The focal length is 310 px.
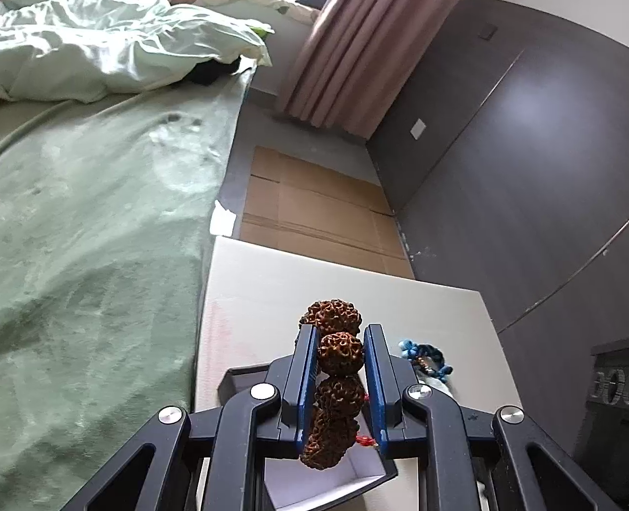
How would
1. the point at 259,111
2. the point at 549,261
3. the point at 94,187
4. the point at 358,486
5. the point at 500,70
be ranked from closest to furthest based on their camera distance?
the point at 358,486, the point at 94,187, the point at 549,261, the point at 500,70, the point at 259,111

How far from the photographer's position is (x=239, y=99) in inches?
25.49

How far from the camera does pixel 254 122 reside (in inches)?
57.77

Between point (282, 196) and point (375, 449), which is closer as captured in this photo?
point (375, 449)

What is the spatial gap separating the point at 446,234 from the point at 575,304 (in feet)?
1.87

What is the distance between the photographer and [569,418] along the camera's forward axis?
0.47 m

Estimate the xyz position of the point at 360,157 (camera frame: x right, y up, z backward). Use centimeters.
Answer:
(25.9, 56.7, -168.4)

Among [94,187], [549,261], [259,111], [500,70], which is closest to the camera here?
[94,187]

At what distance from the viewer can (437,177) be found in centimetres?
115.1

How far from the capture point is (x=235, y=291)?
0.993ft

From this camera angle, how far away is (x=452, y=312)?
424 mm

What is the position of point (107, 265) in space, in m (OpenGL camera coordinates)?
(-0.204, -0.010, -0.250)

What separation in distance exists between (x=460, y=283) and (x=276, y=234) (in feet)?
2.12

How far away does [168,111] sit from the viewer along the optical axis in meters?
0.46

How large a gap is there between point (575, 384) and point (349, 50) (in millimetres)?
1619

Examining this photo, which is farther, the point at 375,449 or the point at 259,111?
the point at 259,111

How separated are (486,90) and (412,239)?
2.314 feet

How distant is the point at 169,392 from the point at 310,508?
0.469 ft

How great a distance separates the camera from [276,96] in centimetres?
156.5

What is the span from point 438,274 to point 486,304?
0.26 metres

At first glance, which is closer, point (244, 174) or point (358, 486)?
point (358, 486)

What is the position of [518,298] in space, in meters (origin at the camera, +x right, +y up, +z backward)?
(0.575, -0.123, -0.720)

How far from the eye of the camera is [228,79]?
25.24 inches
